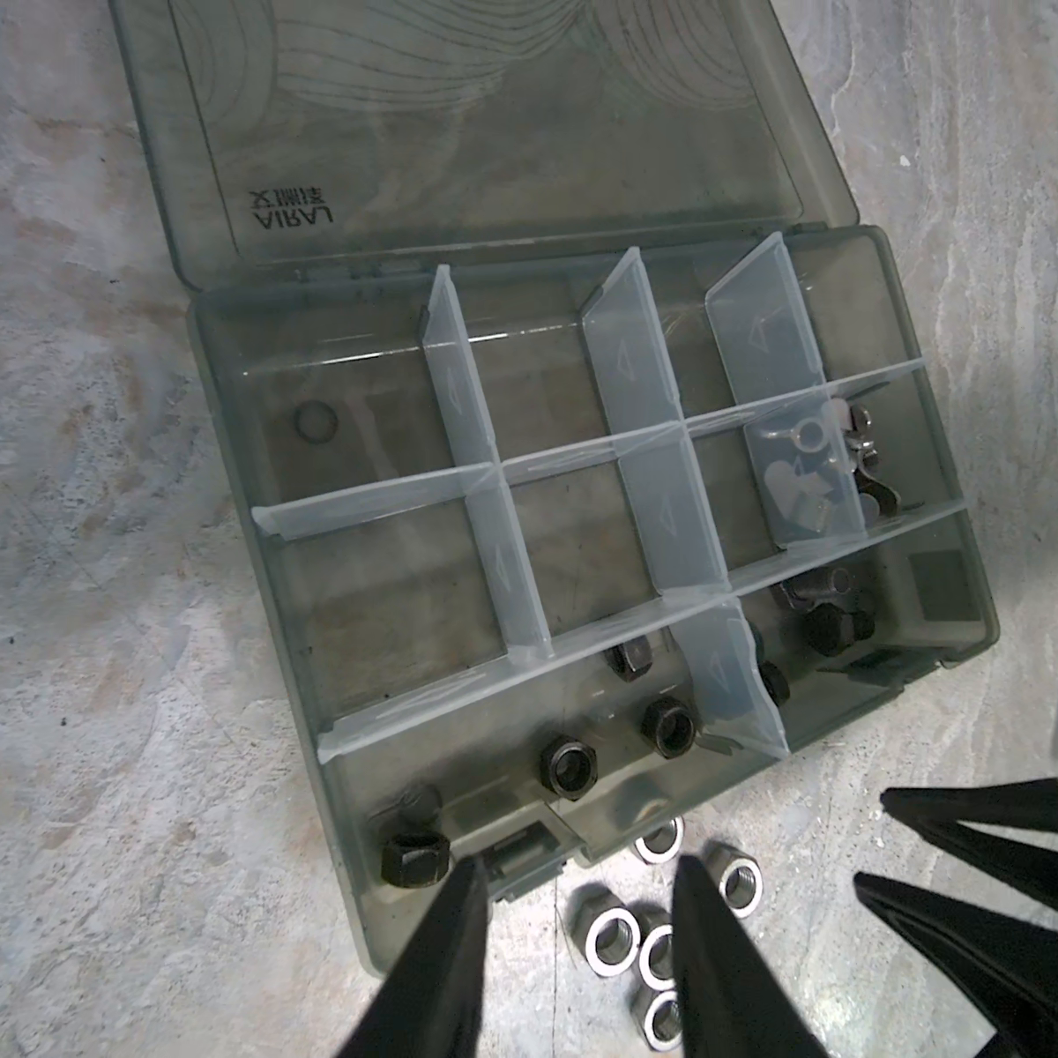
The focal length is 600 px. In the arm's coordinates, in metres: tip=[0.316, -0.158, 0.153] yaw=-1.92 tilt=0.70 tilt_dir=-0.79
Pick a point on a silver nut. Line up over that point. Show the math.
Silver nut: at (605, 935)
Where the gripper would land: (443, 746)
Error right in the picture ≈ 0.068 m
Error up in the picture ≈ -0.074 m
Picture right, in the arm's axes = (cos(yaw), sin(yaw)) = (cos(-1.92), sin(-1.92)) = (-0.342, -0.940)
Picture up, in the arm's axes = (-sin(yaw), cos(yaw)) = (0.940, -0.342)
Move = error right * picture right + error up * picture up = 0.068 * (-0.342, -0.940) + (-0.074) * (0.940, -0.342) = (-0.093, -0.039) m
New position = tip + move = (0.316, -0.158) + (-0.093, -0.039) = (0.223, -0.197) m
Length of the move = sqrt((-0.093)^2 + (-0.039)^2) = 0.101 m
Lined up to begin with (within 0.02 m)? 0.101 >= 0.02, so no
